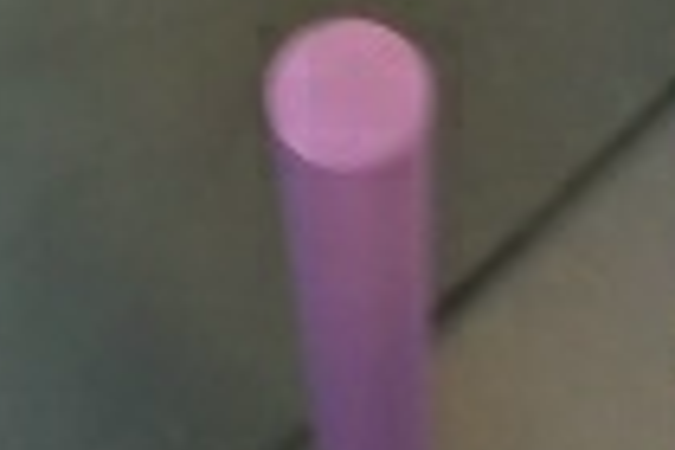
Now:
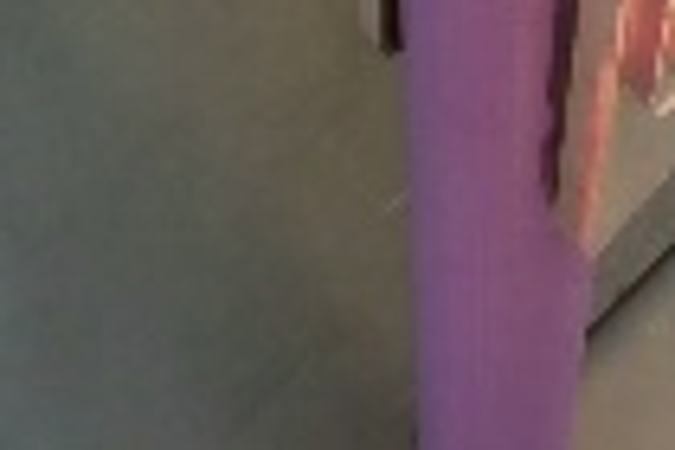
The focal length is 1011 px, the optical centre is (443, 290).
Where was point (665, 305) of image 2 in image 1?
[484, 310]
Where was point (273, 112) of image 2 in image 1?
[165, 167]
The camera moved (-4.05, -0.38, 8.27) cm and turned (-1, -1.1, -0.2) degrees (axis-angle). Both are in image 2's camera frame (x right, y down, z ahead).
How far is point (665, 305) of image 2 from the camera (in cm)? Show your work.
Match in image 1: (484, 310)
Lens distortion: small
Corrected for the turn = (484, 310) rotated by (1, 1.1, 0.2) degrees = (503, 293)
Disparity in x = 503 - 665 = -162 px
Pixels from centre = 503 - 443 = 60 px
Depth = (focal length * move right - pixels from centre * move ahead) / disparity = (1011 * (-4.05) - 60 * 8.27) / (-162) = (-4094.55 - 496.2) / (-162) = -4590.75 / (-162) = 28.3 cm
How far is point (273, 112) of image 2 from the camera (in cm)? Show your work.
Match in image 1: (165, 167)
Lens distortion: small, but non-square pixels can throw off triangulation
Estimated depth ~ 22.4 cm
